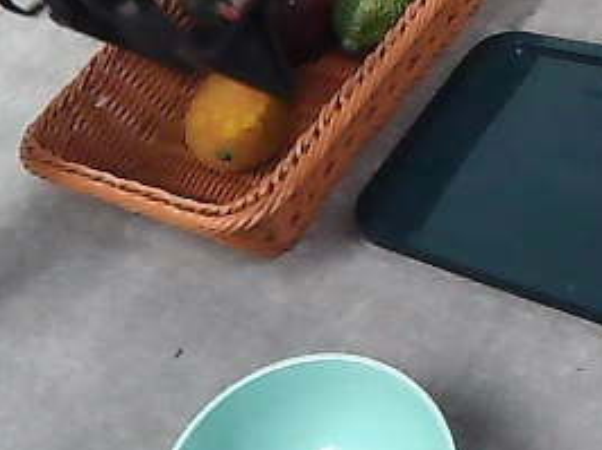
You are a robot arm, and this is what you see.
Prompt: Distance of the spot at pixel (12, 116) from camera < 100cm?
Response: Yes

Prompt: Distance of the spot at pixel (200, 430) from camera < 20cm?
Response: No

Prompt: Distance of the spot at pixel (480, 295) from camera < 30cm?
Response: No

Prompt: Distance of the spot at pixel (600, 414) from camera < 70cm?
Response: Yes

Prompt: Distance of the spot at pixel (236, 319) from camera < 100cm?
Response: Yes

Prompt: Distance of the spot at pixel (265, 35) from camera < 20cm?
Response: No

Prompt: Say the depth of the spot at pixel (123, 64). In cm, please.
Response: 61.6

Prompt: What's the straight distance from the spot at pixel (200, 430) over to the spot at pixel (600, 414), in cm?
Response: 16.3

